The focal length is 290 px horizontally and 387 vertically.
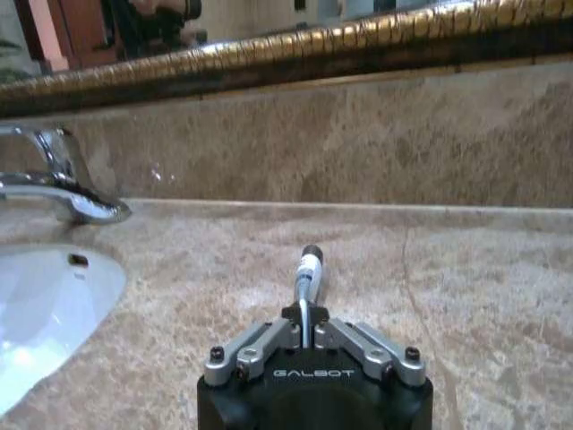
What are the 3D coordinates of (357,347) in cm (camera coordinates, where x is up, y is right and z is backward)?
(-4.6, 3.4, -14.1)

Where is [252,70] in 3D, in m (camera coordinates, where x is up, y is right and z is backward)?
(0.156, -0.049, -0.405)

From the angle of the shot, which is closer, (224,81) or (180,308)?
(180,308)

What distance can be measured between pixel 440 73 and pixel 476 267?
17.4 cm

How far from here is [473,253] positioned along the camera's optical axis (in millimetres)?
289

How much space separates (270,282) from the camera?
291 millimetres

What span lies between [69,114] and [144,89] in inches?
7.63

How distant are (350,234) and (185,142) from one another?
0.293m

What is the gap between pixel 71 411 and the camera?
196mm

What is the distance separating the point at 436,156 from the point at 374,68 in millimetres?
112

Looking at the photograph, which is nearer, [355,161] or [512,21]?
[512,21]

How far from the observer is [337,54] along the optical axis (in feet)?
1.187

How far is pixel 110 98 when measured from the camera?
1.648ft

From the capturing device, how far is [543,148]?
32.2 cm

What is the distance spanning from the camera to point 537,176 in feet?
1.084

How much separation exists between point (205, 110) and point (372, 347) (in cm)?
39.3

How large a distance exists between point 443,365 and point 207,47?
39.8 centimetres

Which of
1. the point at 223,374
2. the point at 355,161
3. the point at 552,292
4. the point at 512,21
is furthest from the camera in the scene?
the point at 355,161

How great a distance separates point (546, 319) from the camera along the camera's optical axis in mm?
214

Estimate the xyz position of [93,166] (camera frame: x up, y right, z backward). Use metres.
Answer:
(0.077, -0.371, -0.555)

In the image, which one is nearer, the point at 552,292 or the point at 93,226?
the point at 552,292

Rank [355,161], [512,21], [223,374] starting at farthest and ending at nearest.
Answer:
1. [355,161]
2. [512,21]
3. [223,374]

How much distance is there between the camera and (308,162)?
1.366ft
